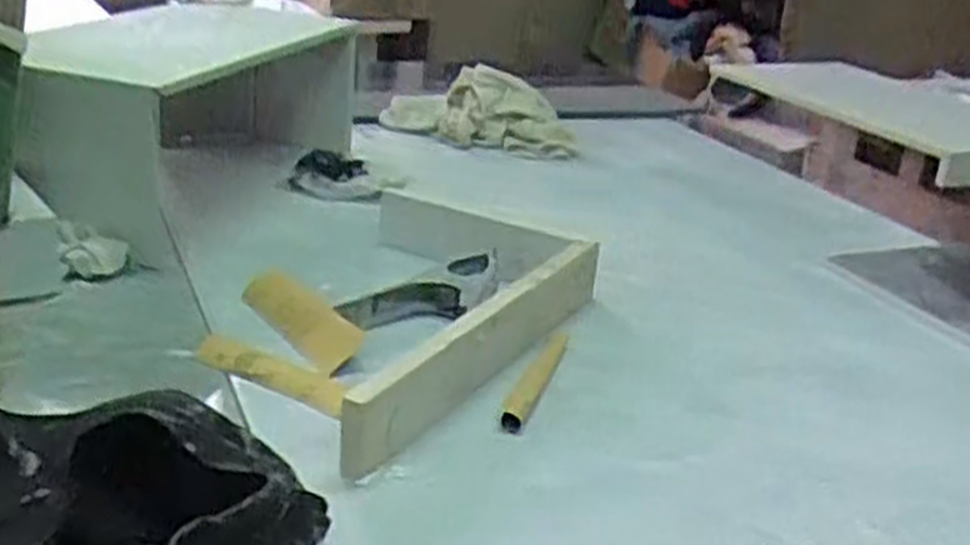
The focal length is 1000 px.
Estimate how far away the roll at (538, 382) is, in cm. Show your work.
Edges: (565, 333), (503, 430)
Real span: about 7.9 cm
Span in pixels = sqrt((565 - 503)^2 + (430 - 333)^2) = 115 px
Depth = focal length * real span / span in pixels = 1000 * 7.9 / 115 = 68.7 cm
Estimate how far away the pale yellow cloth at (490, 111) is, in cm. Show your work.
Edges: (379, 114), (576, 144)
Real span: about 23.9 cm
Span in pixels = sqrt((576 - 379)^2 + (144 - 114)^2) = 199 px
Depth = focal length * real span / span in pixels = 1000 * 23.9 / 199 = 120.1 cm
